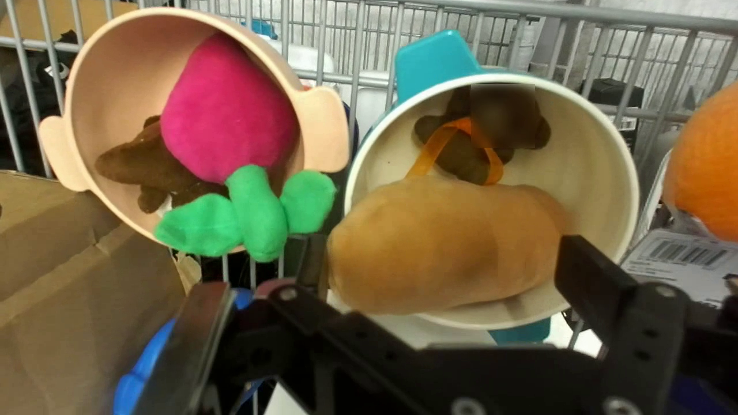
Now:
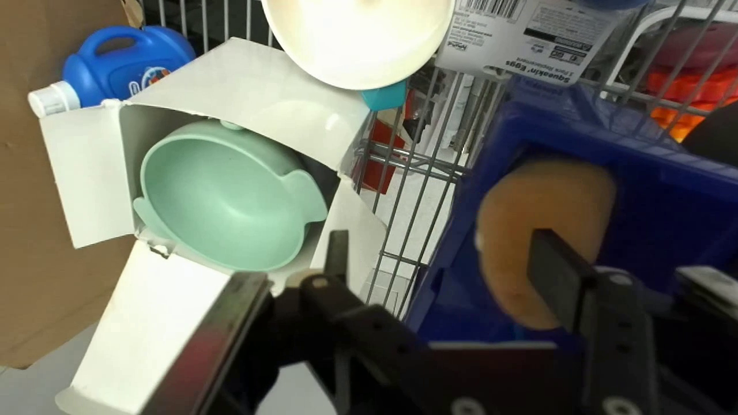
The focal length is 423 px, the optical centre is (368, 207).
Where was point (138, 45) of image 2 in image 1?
hidden
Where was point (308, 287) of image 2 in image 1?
on the gripper
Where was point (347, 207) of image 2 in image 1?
out of view
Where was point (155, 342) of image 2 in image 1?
out of view
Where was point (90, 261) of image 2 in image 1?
out of view
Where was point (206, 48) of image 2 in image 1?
hidden
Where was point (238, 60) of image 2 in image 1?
hidden
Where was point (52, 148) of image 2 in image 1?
out of view
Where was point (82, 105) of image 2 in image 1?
out of view
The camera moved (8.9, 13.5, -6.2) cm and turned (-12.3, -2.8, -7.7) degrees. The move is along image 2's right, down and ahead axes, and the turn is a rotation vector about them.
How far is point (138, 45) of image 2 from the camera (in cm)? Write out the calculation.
In image 1: hidden, so can't triangulate
Estimated depth ~ 33.5 cm
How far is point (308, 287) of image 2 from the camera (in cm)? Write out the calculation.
In image 1: it moves with the camera, so can't triangulate
Estimated depth ~ 11.7 cm
